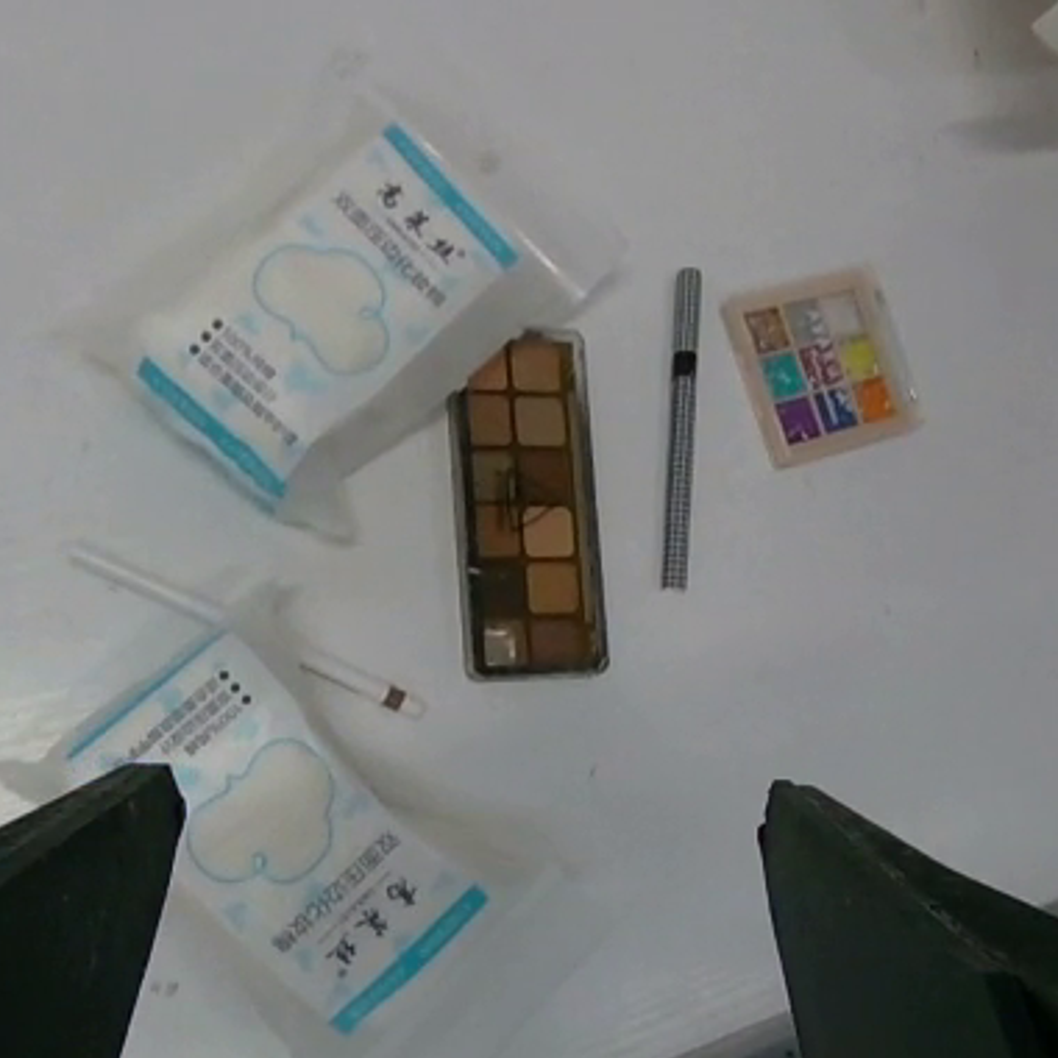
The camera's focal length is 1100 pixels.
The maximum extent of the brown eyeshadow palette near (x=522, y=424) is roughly 12.3 cm.
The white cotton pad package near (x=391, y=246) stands 3.8 cm high.
